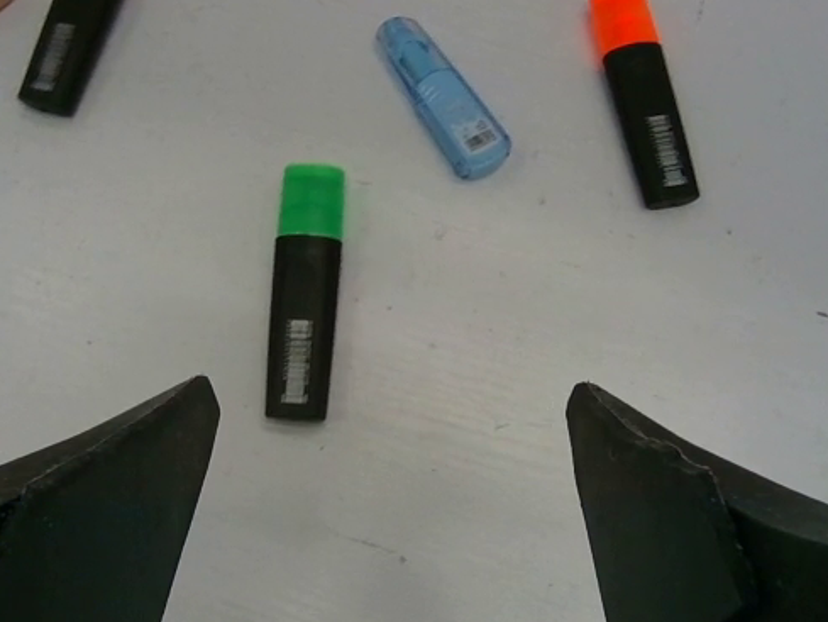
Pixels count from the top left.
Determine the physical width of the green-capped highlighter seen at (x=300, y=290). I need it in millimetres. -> roughly 26 millimetres
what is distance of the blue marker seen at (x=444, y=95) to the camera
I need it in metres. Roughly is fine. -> It's about 0.29 metres away.
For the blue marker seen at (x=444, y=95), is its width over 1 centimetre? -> Yes
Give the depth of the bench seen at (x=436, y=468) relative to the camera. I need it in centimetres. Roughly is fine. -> 26 centimetres.
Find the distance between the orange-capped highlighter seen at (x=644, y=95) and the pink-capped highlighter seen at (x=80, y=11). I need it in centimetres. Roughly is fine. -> roughly 25 centimetres
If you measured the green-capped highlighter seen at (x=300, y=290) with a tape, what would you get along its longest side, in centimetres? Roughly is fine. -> It comes to about 11 centimetres.
